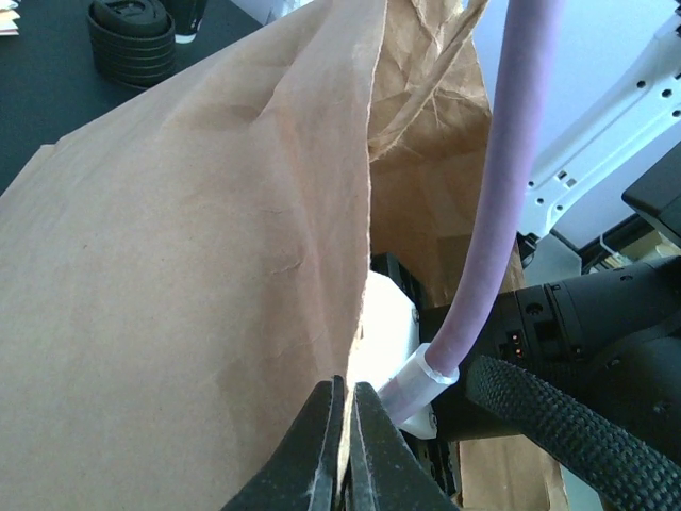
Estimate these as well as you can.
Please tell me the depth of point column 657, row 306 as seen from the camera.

13.9 cm.

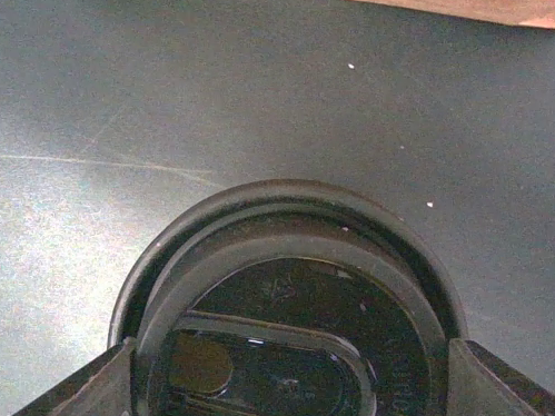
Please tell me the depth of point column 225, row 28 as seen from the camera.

21.4 cm.

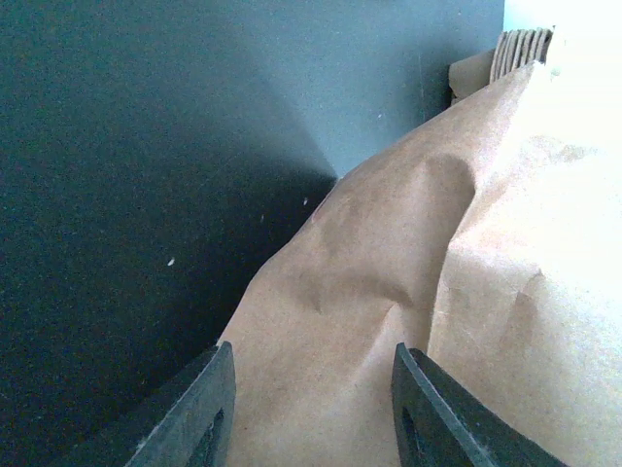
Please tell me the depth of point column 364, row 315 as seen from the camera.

10.6 cm.

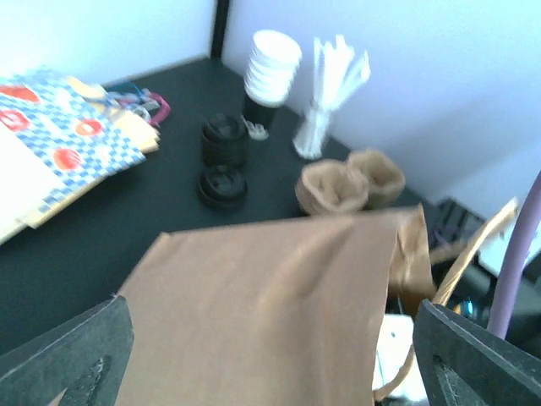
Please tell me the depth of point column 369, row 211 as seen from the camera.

63.2 cm.

